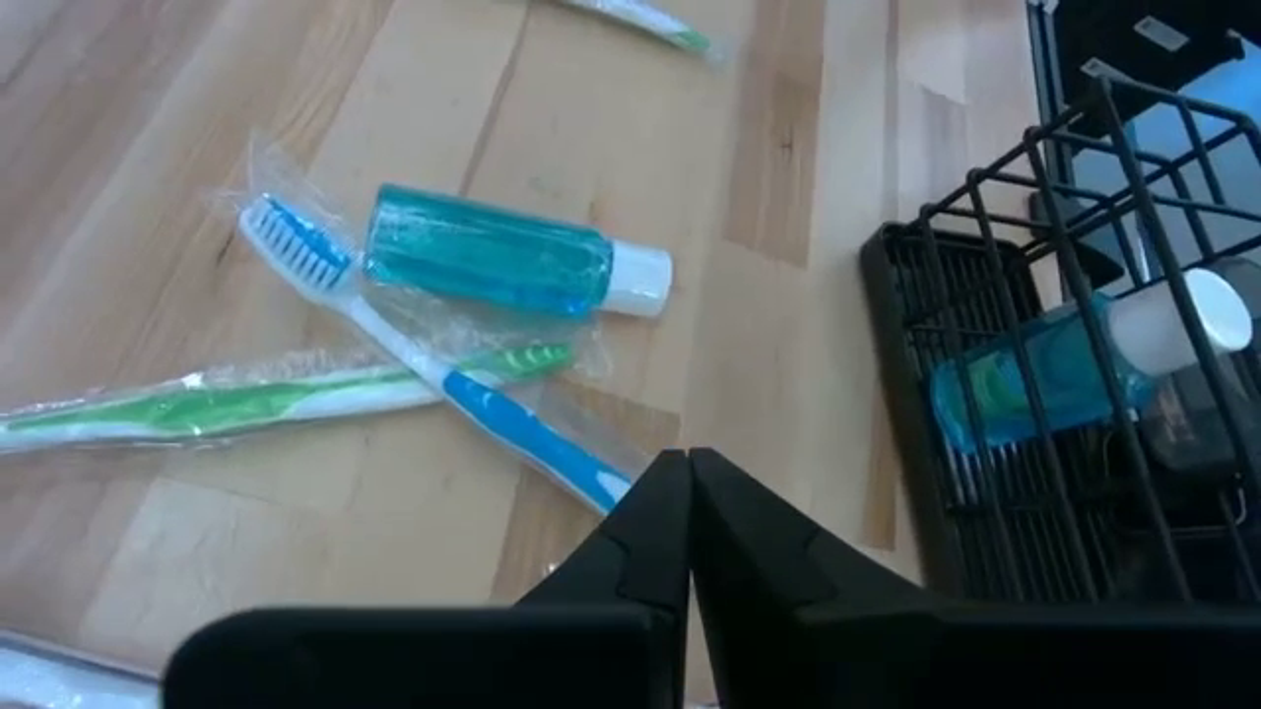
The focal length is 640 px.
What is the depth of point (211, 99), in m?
0.192
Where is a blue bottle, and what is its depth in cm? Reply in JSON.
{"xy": [1145, 331], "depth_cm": 16.5}
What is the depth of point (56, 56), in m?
0.181
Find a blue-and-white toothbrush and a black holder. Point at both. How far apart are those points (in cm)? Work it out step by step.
Blue-and-white toothbrush: at (296, 245), depth: about 15.7 cm
Black holder: at (1131, 540), depth: about 24.0 cm
Difference in the image plane: about 29.0 cm
Depth difference = 24.0 - 15.7 = 8.3 cm
Distance = sqrt(difference in the image plane^2 + depth difference^2) = sqrt(29.0^2 + 8.3^2) = 30.2 cm
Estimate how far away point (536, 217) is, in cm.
20.2
